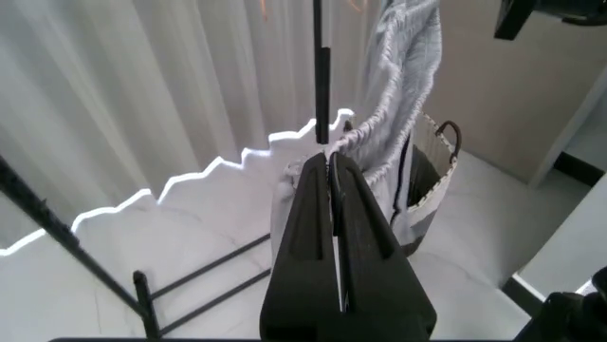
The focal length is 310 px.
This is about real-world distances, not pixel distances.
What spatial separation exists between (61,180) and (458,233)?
5.390 ft

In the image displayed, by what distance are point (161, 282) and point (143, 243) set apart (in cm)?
21.9

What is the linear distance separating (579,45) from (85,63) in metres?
1.788

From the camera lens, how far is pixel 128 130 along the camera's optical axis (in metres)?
1.250

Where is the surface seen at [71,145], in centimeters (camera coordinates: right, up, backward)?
(-90.0, 10.2, -118.1)

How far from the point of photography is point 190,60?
1238 mm

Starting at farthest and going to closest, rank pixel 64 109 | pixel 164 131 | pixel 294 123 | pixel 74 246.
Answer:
1. pixel 294 123
2. pixel 164 131
3. pixel 64 109
4. pixel 74 246

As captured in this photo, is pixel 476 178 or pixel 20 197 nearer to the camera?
pixel 20 197

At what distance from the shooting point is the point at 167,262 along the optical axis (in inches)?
47.70

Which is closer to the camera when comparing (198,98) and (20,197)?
(20,197)

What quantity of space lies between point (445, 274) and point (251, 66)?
1.150 metres

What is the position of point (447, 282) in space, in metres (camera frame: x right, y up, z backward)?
(0.519, -0.398, -1.099)

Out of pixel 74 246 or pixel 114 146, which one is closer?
pixel 74 246

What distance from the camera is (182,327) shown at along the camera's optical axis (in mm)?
1025

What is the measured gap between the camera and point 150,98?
48.82 inches

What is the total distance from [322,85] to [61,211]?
1234 mm

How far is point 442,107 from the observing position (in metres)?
1.653

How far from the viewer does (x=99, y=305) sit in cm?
109.7

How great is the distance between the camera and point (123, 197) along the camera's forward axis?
1421mm

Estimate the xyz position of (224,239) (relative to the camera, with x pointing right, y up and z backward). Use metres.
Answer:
(-0.325, -0.282, -1.276)

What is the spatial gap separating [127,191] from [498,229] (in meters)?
1.627

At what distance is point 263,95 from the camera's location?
150.7 centimetres

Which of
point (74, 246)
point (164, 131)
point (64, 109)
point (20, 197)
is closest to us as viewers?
point (20, 197)
